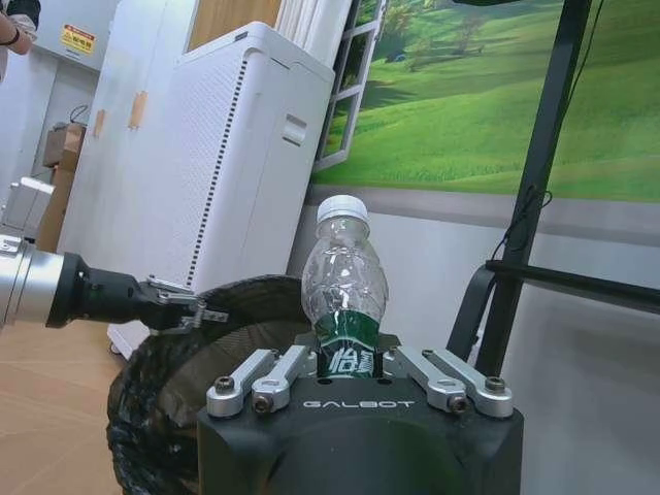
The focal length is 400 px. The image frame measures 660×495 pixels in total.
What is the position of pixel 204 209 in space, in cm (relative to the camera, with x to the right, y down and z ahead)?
(-30.1, -10.3, 103.2)

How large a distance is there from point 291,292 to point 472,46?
41.48 inches

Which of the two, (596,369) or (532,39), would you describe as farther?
(532,39)

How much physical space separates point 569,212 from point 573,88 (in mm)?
294

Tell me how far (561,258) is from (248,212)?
762mm

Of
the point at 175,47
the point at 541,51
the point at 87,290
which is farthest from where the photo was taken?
the point at 175,47

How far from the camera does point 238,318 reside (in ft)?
1.465

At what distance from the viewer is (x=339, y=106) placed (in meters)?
1.546

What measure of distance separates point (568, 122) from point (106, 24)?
328.9 cm

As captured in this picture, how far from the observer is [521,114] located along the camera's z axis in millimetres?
1000

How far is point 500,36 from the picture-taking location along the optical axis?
1.081m

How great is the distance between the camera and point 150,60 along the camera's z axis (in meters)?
1.782

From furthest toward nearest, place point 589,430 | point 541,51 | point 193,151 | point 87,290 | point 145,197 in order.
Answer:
point 145,197, point 193,151, point 541,51, point 589,430, point 87,290

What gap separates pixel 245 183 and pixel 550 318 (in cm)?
79.3

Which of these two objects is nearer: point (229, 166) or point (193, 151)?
point (229, 166)

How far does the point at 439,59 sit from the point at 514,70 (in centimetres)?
26.1

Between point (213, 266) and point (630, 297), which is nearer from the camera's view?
point (630, 297)

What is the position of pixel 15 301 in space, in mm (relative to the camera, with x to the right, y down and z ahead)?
(-245, 41, 320)

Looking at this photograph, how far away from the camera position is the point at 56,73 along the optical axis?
2.993 metres

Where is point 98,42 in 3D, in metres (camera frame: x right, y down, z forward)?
(-1.660, -1.542, 2.970)

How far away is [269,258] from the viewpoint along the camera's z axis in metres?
1.153

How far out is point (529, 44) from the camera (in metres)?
1.014

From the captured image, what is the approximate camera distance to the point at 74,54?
2.906 metres
